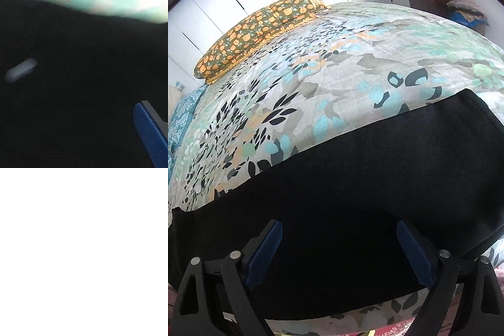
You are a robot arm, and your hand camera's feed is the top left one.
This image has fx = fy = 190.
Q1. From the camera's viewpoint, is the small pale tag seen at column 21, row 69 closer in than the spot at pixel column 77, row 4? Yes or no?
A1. Yes.

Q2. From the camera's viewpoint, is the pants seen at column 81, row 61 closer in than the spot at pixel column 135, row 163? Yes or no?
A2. No.

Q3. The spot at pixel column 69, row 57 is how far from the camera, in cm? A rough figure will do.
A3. Roughly 19 cm.

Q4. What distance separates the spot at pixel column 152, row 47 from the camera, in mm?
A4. The spot at pixel column 152, row 47 sits about 197 mm away.

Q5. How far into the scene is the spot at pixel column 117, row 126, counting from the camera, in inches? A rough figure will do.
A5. The camera is 7 in from the spot at pixel column 117, row 126.

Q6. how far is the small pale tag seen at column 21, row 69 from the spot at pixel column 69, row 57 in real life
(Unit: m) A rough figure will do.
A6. 0.05 m

